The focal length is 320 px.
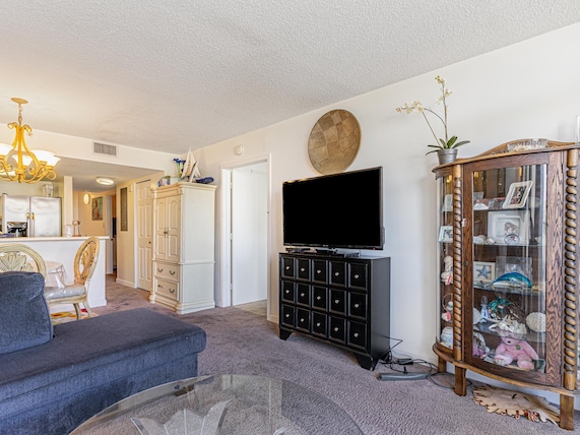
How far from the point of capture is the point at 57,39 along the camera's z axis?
6.82 ft

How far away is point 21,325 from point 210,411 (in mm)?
1187

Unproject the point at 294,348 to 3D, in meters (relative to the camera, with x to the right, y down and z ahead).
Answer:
(0.03, 1.27, 3.10)

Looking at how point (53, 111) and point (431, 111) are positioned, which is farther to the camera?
point (53, 111)

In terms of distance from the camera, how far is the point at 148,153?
517cm

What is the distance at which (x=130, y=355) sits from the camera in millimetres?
1705

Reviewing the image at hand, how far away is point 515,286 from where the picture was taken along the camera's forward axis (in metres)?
2.11

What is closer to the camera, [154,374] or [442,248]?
[154,374]

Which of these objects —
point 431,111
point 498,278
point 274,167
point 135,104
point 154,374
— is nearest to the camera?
point 154,374

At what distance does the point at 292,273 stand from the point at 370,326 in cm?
95

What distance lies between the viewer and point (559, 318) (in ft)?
6.26

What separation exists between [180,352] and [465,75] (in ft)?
9.43

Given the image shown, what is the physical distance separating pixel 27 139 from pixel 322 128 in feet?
12.2

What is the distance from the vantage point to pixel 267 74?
2688 millimetres

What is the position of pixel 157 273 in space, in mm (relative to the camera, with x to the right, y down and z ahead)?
(-2088, 889, 4943)

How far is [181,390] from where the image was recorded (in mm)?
1569

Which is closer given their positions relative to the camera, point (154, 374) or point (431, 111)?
point (154, 374)

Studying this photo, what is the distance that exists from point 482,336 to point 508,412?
442 mm

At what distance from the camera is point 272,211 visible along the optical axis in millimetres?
3967

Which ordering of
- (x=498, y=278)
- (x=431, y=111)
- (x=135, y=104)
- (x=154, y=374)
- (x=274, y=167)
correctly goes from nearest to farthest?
(x=154, y=374)
(x=498, y=278)
(x=431, y=111)
(x=135, y=104)
(x=274, y=167)

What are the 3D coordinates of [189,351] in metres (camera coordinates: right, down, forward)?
(-0.64, 0.84, 1.99)

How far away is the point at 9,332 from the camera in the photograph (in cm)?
166

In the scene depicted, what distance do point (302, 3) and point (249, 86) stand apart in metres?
1.16
